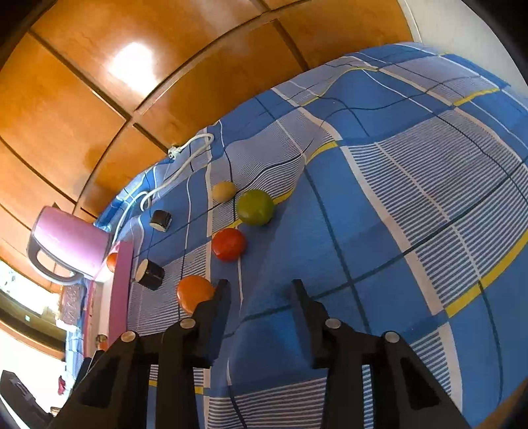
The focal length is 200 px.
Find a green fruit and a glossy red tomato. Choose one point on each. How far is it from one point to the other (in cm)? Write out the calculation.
Green fruit: at (255, 207), depth ≈ 16.9 cm
Glossy red tomato: at (228, 245), depth ≈ 17.0 cm
Offset in the image plane ≈ 3.9 cm
Depth offset = 17.0 - 16.9 = 0.1 cm
Total distance = √(offset in the image plane² + depth offset²) = √(3.9² + 0.1²) = 3.9 cm
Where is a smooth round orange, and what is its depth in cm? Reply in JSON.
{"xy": [193, 289], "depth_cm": 15.5}
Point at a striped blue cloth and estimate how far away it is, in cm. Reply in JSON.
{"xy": [389, 157], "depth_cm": 14.2}
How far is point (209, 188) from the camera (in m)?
0.271
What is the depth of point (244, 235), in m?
0.190
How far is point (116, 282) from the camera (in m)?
0.248
